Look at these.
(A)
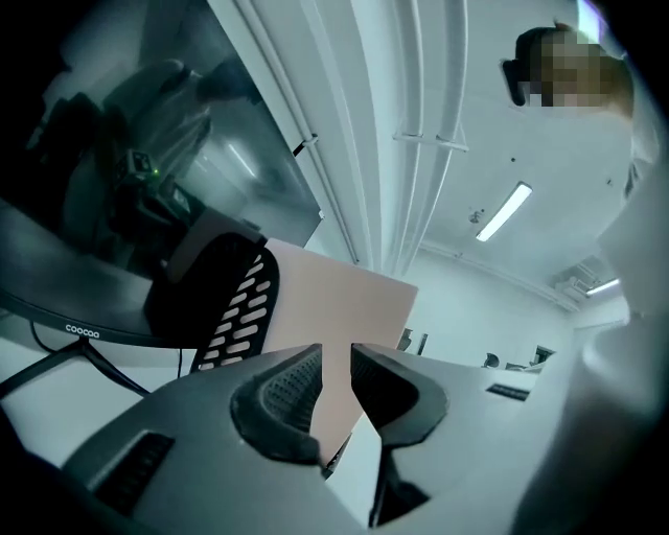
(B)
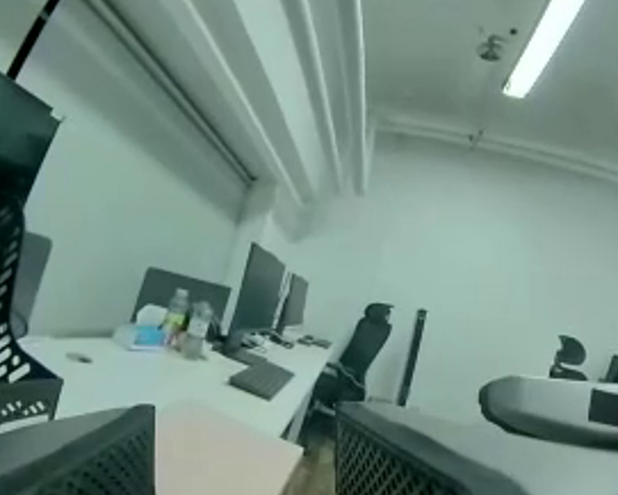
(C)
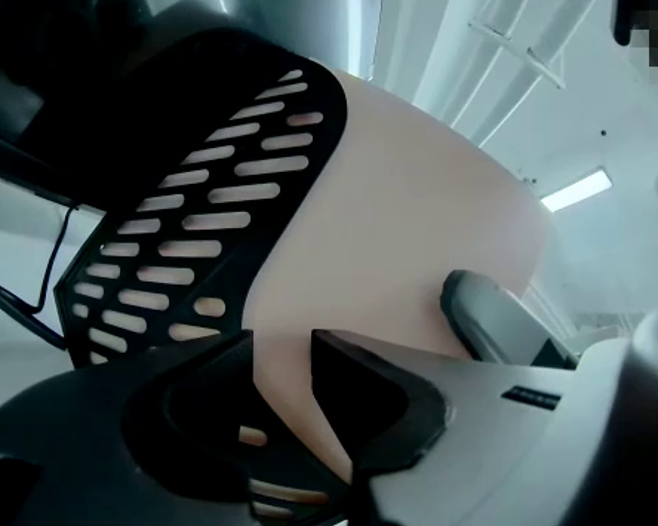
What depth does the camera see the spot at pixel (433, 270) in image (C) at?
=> 4.8 inches.
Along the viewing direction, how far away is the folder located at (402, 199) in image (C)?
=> 4.9 inches.
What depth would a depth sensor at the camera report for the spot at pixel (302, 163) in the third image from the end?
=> 31.1 inches.
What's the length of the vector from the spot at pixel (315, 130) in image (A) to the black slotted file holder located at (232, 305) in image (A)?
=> 37.2 inches.
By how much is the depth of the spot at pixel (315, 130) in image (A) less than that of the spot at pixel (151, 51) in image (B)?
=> 15.9 inches.
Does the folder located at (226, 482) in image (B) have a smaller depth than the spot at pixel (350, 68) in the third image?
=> No.
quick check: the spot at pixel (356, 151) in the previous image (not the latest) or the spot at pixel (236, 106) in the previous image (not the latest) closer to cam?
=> The spot at pixel (236, 106) in the previous image (not the latest).
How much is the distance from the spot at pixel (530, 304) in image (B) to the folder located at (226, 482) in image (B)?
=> 128.5 inches.
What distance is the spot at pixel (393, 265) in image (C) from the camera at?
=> 4.7 inches.
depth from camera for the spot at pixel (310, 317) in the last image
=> 4.5 inches.
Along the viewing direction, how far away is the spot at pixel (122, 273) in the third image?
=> 4.5 inches.
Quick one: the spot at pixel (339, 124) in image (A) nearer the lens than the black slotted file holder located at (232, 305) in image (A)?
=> No.
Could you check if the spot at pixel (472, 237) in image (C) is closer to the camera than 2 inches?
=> No.
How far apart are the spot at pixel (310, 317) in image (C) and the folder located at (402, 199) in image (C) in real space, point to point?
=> 3.3 inches.
